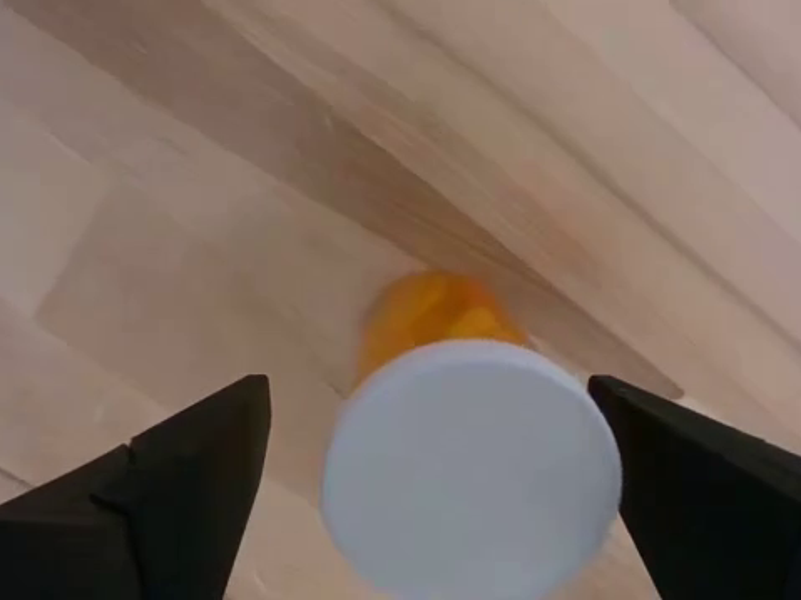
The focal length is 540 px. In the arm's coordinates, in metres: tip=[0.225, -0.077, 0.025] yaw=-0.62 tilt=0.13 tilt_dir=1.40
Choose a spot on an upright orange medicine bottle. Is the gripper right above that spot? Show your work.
Upright orange medicine bottle: pixel (464, 442)
Where the gripper would land: (436, 394)
Gap right in the picture ~ 0.003 m
Gap up in the picture ~ 0.006 m (measured parallel to the ground, though from here the point appears below the landing spot)
Picture right, in the arm's axes = (cos(yaw), sin(yaw)) = (cos(-0.62), sin(-0.62)) = (0.814, -0.581)
Picture up, in the arm's axes = (-sin(yaw), cos(yaw)) = (0.581, 0.814)
Move = gap right * picture right + gap up * picture up = 0.003 * (0.814, -0.581) + 0.006 * (0.581, 0.814) = (0.006, 0.003) m
Target = tip + move = (0.225, -0.077) + (0.006, 0.003) = (0.231, -0.074) m
Length of the move = sqrt(0.006**2 + 0.003**2) = 0.007 m
Lined up (within 0.02 m)? 0.007 < 0.02, so yes
